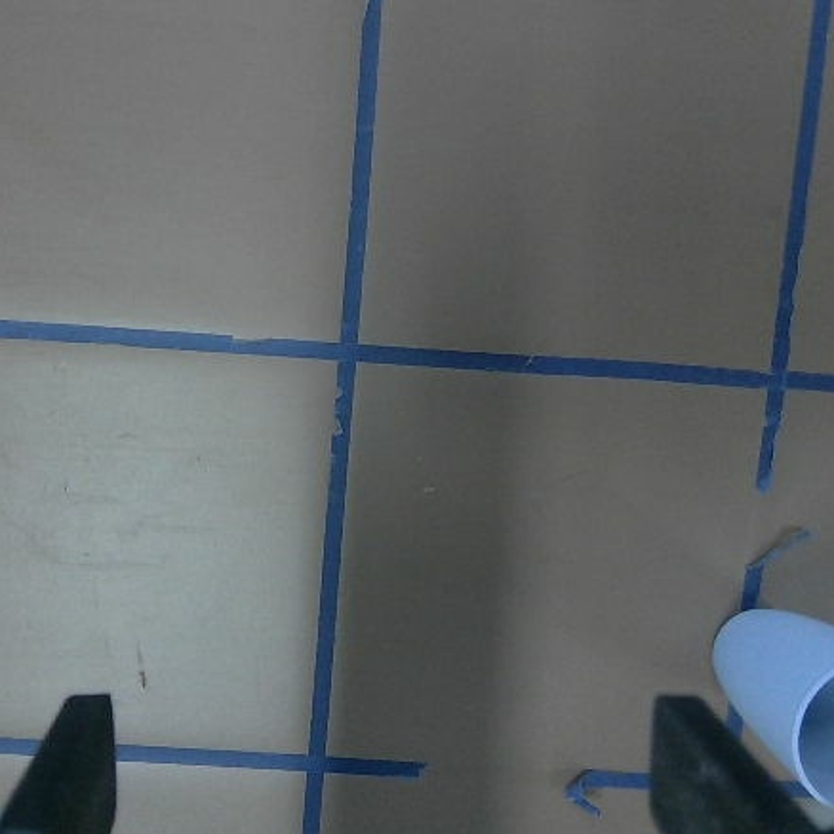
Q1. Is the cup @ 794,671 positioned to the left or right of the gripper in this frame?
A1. It's right for the cup @ 794,671.

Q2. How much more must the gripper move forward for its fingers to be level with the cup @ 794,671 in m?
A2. That'd be 0.26 m.

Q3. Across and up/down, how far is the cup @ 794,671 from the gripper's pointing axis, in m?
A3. Go 0.22 m to the right and 0.10 m down.

